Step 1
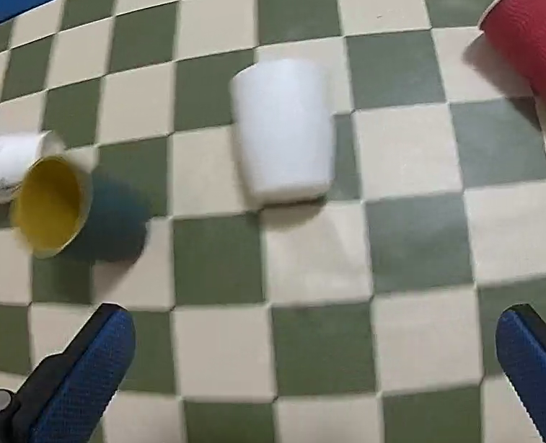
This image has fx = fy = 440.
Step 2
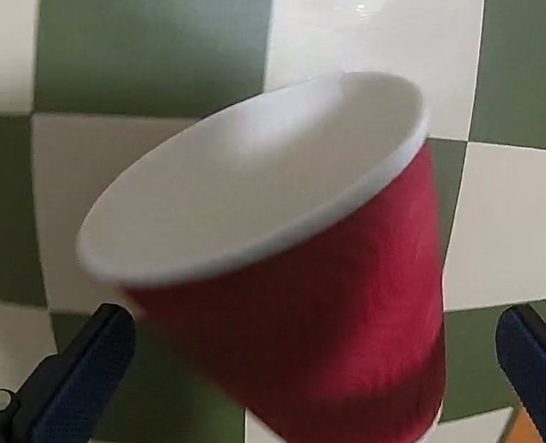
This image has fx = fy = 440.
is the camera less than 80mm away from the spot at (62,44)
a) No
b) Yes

a)

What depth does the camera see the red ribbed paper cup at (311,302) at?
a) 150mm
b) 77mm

b)

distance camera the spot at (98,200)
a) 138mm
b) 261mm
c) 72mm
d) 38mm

a)

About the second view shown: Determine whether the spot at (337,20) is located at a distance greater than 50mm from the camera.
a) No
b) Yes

b)

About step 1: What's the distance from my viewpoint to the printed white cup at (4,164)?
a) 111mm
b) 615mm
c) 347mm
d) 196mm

c)

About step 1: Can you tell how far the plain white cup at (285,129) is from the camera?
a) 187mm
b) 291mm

b)

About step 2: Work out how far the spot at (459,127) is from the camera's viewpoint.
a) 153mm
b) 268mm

a)

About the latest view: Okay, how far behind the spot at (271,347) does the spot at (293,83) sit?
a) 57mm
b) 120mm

a)

